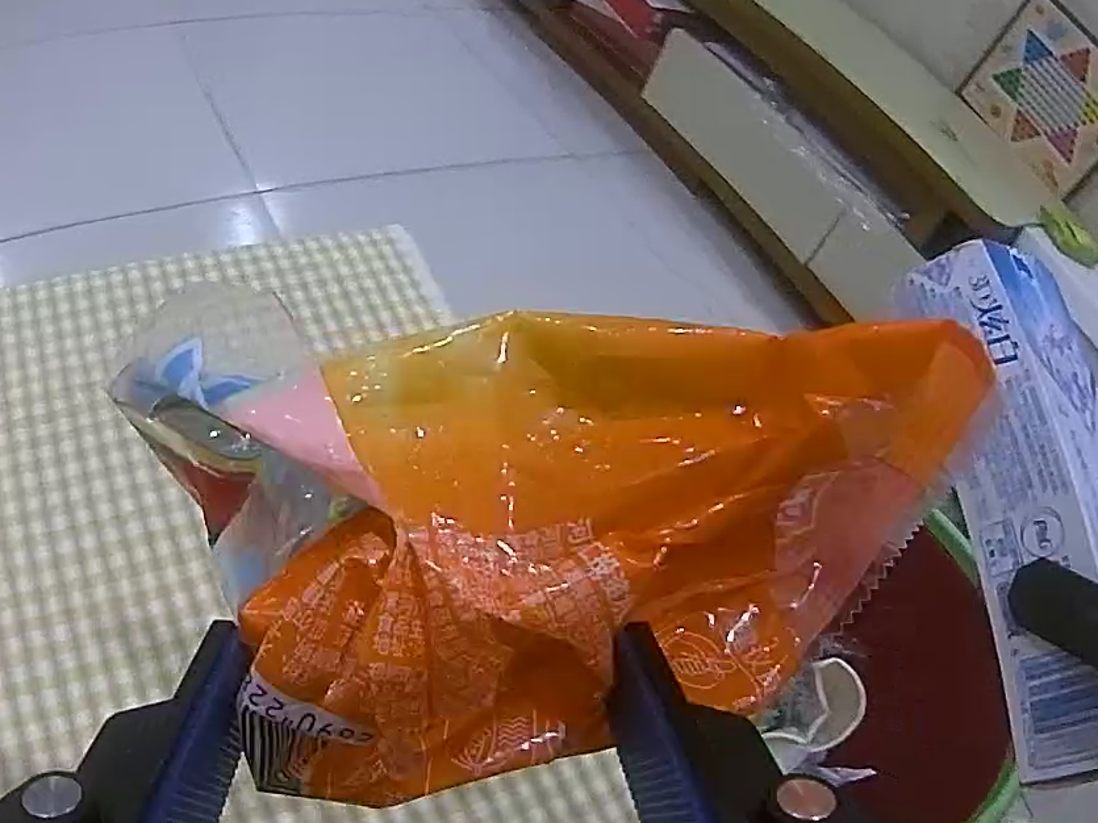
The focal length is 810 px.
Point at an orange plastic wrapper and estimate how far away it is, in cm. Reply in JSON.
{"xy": [513, 487], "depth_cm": 11.0}
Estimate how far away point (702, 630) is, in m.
0.115
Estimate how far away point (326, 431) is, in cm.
11.1
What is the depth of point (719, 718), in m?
0.089
